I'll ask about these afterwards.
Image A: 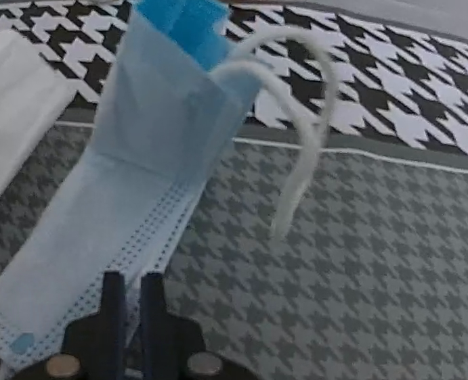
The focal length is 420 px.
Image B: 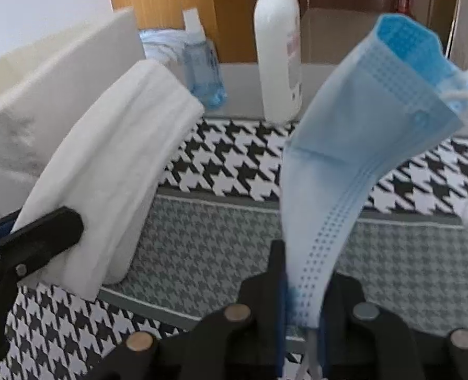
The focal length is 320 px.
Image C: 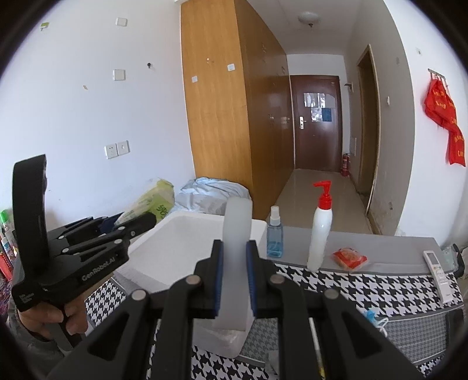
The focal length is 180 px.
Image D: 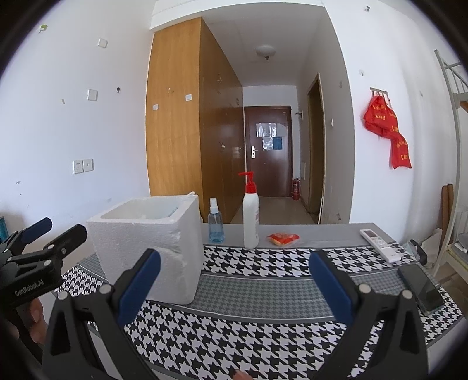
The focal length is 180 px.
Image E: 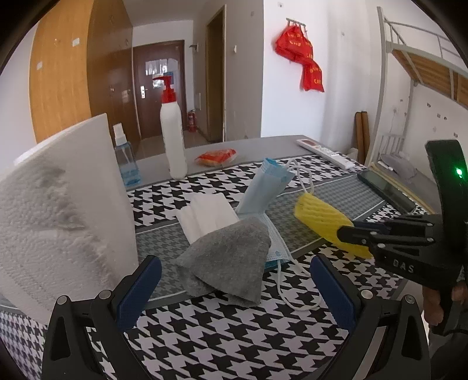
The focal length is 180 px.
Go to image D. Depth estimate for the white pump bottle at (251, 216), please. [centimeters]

43.9 centimeters

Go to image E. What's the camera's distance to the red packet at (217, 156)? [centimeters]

36.8 centimeters

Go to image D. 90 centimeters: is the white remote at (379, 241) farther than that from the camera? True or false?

false

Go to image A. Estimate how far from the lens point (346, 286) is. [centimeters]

14.3 centimeters

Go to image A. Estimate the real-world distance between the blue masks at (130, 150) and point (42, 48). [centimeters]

12.5 centimeters

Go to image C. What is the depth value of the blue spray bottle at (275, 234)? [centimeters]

39.5 centimeters

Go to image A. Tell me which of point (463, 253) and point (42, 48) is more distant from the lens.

point (42, 48)

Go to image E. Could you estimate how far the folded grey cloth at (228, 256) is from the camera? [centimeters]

15.0 centimeters

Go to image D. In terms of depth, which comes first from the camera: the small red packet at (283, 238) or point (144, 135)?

the small red packet at (283, 238)

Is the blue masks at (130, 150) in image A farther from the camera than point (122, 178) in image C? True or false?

false

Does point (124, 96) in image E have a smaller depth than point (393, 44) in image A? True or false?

false

